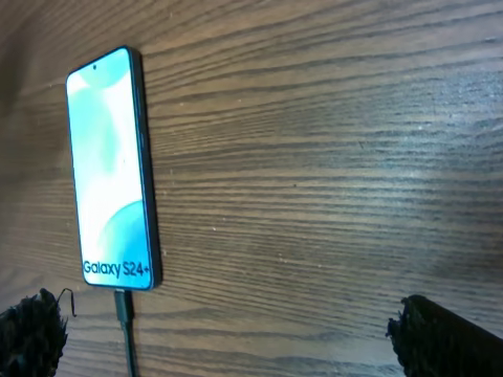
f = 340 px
Prompt: how far is the phone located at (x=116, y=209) in front of gripper along the direction its pointing
[A] 125 mm [B] 682 mm [C] 220 mm [D] 388 mm
Response: [A]

Prompt: State the lateral offset of the phone with respect to the gripper tips.
[A] left 81 mm [B] right 81 mm
Response: [A]

